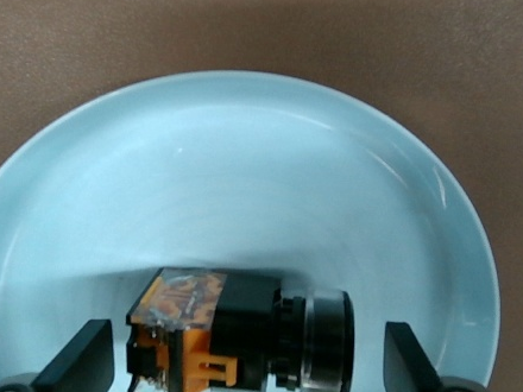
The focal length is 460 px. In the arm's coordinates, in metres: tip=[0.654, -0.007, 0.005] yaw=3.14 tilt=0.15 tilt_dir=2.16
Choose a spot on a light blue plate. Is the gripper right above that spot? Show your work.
Light blue plate: at (227, 156)
Where the gripper would land: (248, 346)
Gap right in the picture ~ -0.005 m
Gap up in the picture ~ 0.069 m
Picture right, in the arm's axes = (cos(yaw), sin(yaw)) = (cos(3.14), sin(3.14)) = (-1.000, 0.002)
Picture up, in the arm's axes = (-sin(yaw), cos(yaw)) = (-0.002, -1.000)
Move = gap right * picture right + gap up * picture up = -0.005 * (-1.000, 0.002) + 0.069 * (-0.002, -1.000) = (0.005, -0.069) m
Target = tip + move = (0.654, -0.007) + (0.005, -0.069) = (0.659, -0.076) m
Length of the move = sqrt(0.005**2 + (-0.069)**2) = 0.069 m
Lined up (within 0.02 m)? 0.069 >= 0.02, so no
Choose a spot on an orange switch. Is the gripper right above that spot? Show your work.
Orange switch: at (237, 340)
Where the gripper would land: (248, 346)
Gap right in the picture ~ -0.004 m
Gap up in the picture ~ 0.019 m
Picture right, in the arm's axes = (cos(yaw), sin(yaw)) = (cos(3.14), sin(3.14)) = (-1.000, 0.002)
Picture up, in the arm's axes = (-sin(yaw), cos(yaw)) = (-0.002, -1.000)
Move = gap right * picture right + gap up * picture up = -0.004 * (-1.000, 0.002) + 0.019 * (-0.002, -1.000) = (0.004, -0.019) m
Target = tip + move = (0.654, -0.007) + (0.004, -0.019) = (0.658, -0.026) m
Length of the move = sqrt(0.004**2 + (-0.019)**2) = 0.019 m
Lined up (within 0.02 m)? 0.019 < 0.02, so yes
